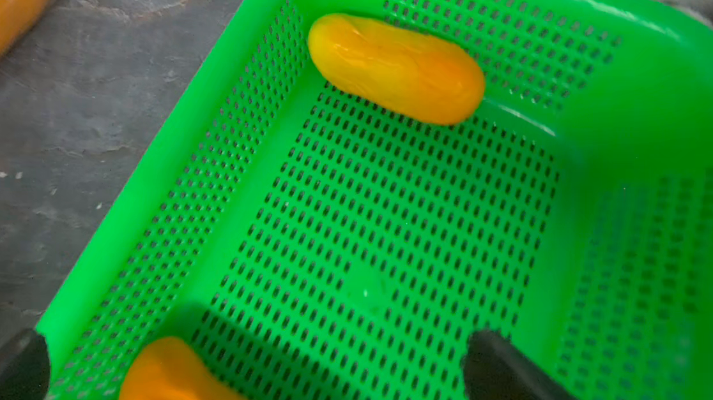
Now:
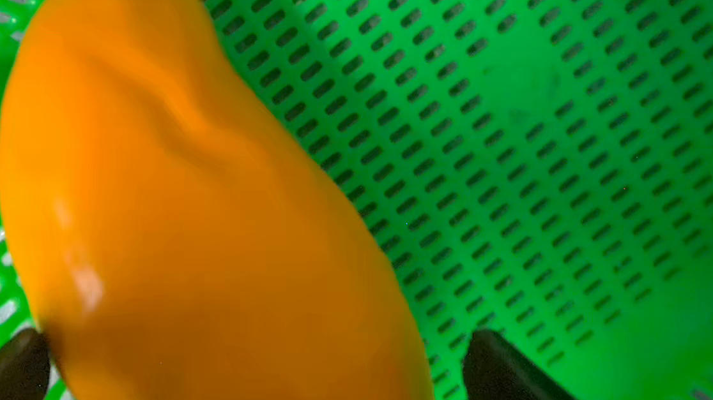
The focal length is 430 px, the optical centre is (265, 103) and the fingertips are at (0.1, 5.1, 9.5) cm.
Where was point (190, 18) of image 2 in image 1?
[186, 366]
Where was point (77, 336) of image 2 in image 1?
out of view
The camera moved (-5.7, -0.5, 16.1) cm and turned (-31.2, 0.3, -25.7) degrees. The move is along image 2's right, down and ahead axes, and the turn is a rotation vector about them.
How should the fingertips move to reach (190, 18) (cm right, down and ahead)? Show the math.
In image 1: (186, 366)
Lens distortion: small, but non-square pixels can throw off triangulation
Depth by eye ≈ 11.3 cm
Right of the camera = (x - centre x) * depth / focal length = (190 - 265) * 11.3 / 430 = -2.0 cm
Down from the camera = (y - centre y) * depth / focal length = (18 - 103) * 11.3 / 430 = -2.2 cm
Offset = (right, down, depth) - fingertips = (-2.0, -2.2, 11.3) - (0.1, 5.1, 9.5) = (-2.1, -7.3, 1.8) cm
Between the fingers? no
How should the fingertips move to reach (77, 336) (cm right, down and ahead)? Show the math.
In image 1: out of view, so can't triangulate
Depth by eye ≈ 8.9 cm
Right of the camera ≈ -3.9 cm
Down from the camera ≈ 4.5 cm
Offset = (right, down, depth) - fingertips = (-3.9, 4.5, 8.9) - (0.1, 5.1, 9.5) = (-4.0, -0.6, -0.6) cm
Between the fingers? maybe
